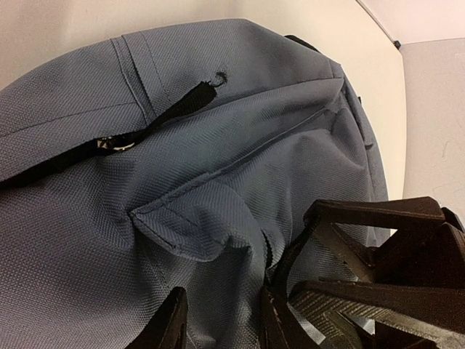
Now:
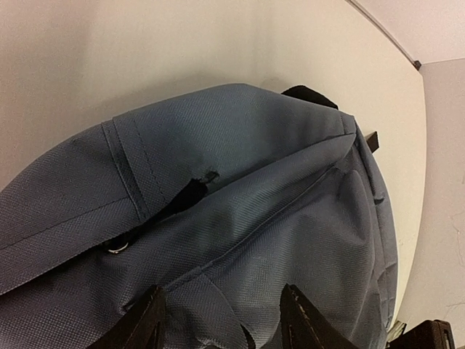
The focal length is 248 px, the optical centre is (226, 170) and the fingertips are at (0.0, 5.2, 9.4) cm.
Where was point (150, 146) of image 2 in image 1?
[158, 58]
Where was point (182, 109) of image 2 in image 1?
[189, 31]
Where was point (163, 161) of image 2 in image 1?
[170, 70]
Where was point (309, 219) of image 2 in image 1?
[309, 148]
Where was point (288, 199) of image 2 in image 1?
[288, 125]
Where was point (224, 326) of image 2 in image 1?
[244, 227]
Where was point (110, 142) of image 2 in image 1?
[120, 52]
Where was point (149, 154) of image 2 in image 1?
[157, 64]
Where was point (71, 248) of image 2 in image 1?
[75, 138]
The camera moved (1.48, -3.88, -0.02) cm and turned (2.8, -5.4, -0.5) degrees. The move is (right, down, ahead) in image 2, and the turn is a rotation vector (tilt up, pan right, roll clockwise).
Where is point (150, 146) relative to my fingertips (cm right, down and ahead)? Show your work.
Same point in image 1: (158, 58)
Lens distortion: too large to triangulate
Estimated depth: about 11.9 cm
Right of the camera: about -3.8 cm
Down from the camera: about -1.2 cm
From the fingertips = (right, down, depth) - fingertips = (-3.8, -1.2, 11.9) - (0.0, 5.2, 9.4) = (-3.8, -6.4, 2.5) cm
Between the fingers? no
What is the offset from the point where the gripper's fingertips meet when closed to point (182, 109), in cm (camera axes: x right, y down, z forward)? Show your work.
Same point in image 1: (189, 31)
Lens distortion: too large to triangulate
Estimated depth: about 12.8 cm
Right of the camera = (x - centre x) * depth / focal length = (182 - 226) * 12.8 / 248 = -2.3 cm
Down from the camera = (y - centre y) * depth / focal length = (109 - 170) * 12.8 / 248 = -3.1 cm
From the fingertips = (right, down, depth) - fingertips = (-2.3, -3.1, 12.8) - (0.0, 5.2, 9.4) = (-2.3, -8.3, 3.4) cm
Between the fingers? no
